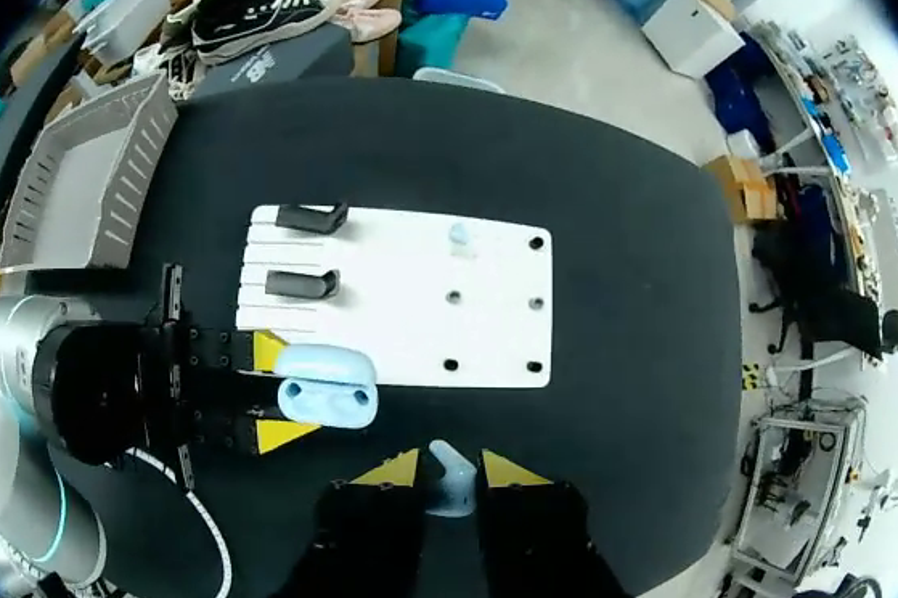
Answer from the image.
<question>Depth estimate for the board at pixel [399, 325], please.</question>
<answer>Approximately 29.5 cm.</answer>
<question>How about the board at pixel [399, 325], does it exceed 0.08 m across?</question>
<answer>Yes.</answer>
